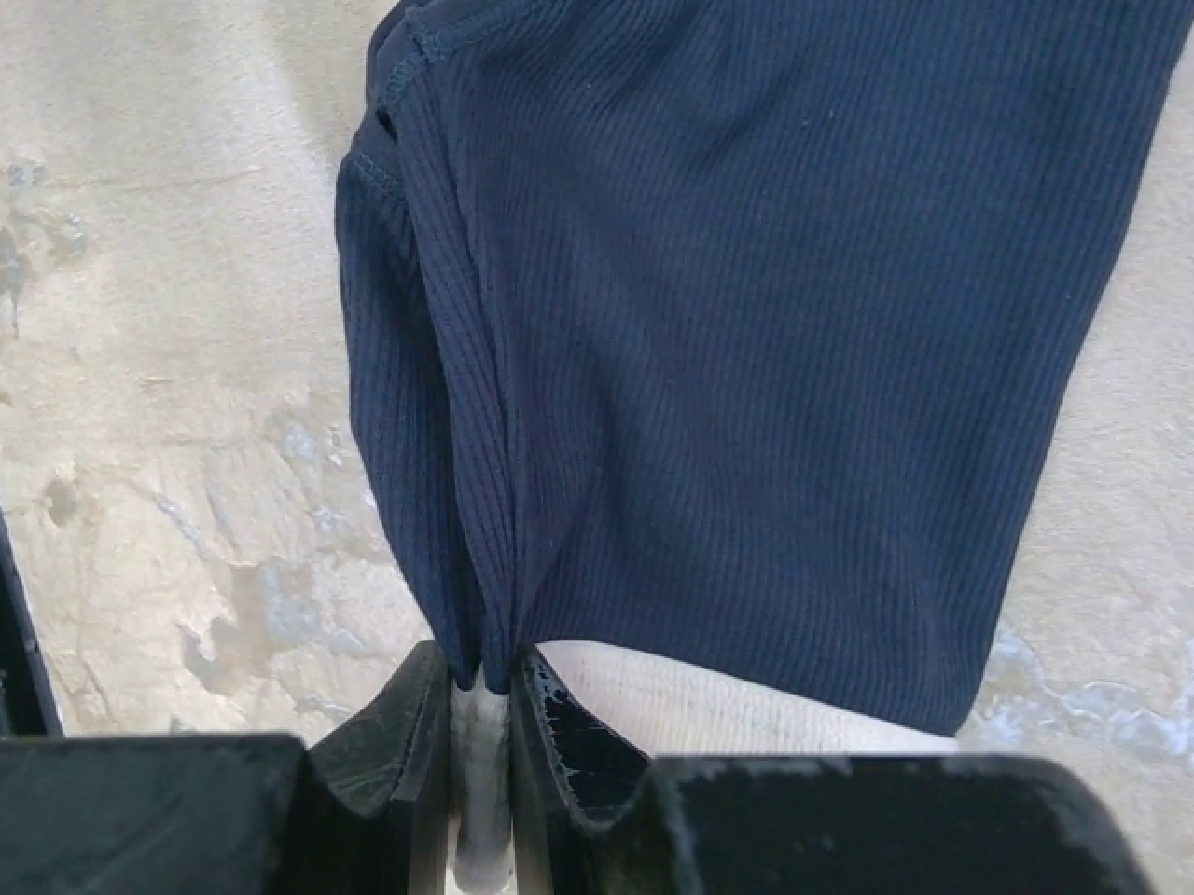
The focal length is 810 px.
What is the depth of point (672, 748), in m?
0.187
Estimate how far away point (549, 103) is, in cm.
15.9
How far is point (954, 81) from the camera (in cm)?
15.0
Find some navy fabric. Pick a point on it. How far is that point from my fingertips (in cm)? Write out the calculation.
Where the fingertips would meet: pixel (481, 657), depth ≈ 14.6 cm
Navy fabric: pixel (734, 222), depth ≈ 16.3 cm
Ahead = object depth - fingertip depth = 16.3 - 14.6 = 1.7 cm
Right of the fingertips ≈ 5.1 cm
Down from the fingertips ≈ -8.3 cm
Straight-line distance = sqrt(ahead^2 + right^2 + down^2) = sqrt(1.7^2 + 5.1^2 + (-8.3)^2) = 9.9 cm
